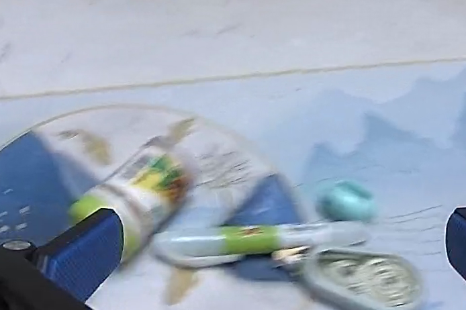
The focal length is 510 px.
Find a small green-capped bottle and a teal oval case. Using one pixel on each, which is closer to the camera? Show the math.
Small green-capped bottle: at (137, 190), depth ≈ 28.4 cm
Teal oval case: at (345, 201), depth ≈ 33.7 cm
Compare the depths: 28.4 < 33.7
Closer to the camera: small green-capped bottle
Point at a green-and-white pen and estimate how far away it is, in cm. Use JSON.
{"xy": [251, 240], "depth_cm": 30.1}
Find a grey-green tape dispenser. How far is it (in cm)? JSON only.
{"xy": [362, 280], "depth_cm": 29.6}
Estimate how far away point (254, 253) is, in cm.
30.3
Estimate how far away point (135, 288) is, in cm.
27.7
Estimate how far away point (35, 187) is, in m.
0.315
